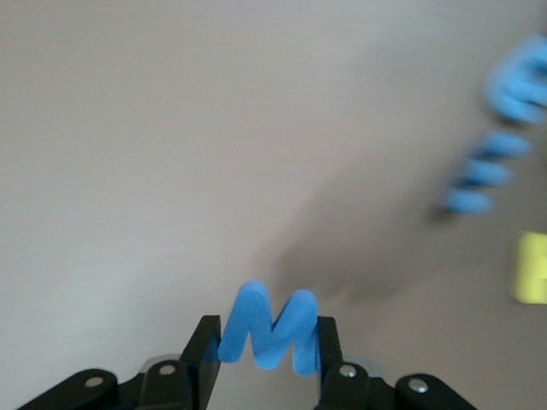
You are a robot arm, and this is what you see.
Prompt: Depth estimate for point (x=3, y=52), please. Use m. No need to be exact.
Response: Close to 0.20 metres.

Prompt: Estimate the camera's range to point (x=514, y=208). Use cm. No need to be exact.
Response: Roughly 18 centimetres.

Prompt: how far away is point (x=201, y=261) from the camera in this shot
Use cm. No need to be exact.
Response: Roughly 20 centimetres.

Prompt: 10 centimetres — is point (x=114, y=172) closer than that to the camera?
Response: nope

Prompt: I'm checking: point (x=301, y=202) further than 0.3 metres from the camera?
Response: nope

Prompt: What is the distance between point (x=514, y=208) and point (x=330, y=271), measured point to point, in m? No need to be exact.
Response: I'd say 0.09 metres.

